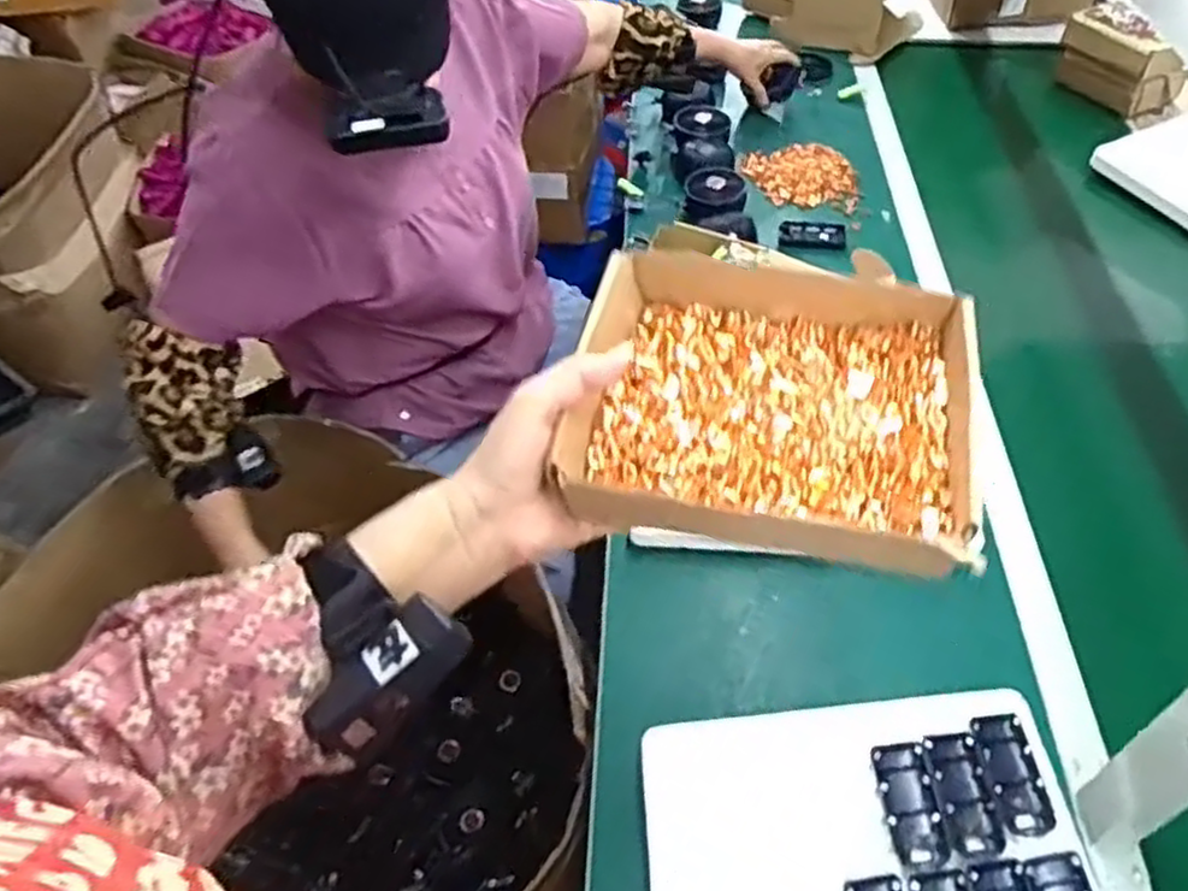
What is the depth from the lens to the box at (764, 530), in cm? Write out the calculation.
Edges: (554, 439), (980, 505)
True span across the view ~ 24.1 cm
Span in pixels = sqrt((980 - 554)**2 + (505 - 439)**2) = 431 px
Focal length ~ 850 px
Depth = focal length * true span / span in pixels = 850 * 24.1 / 431 = 47.5 cm
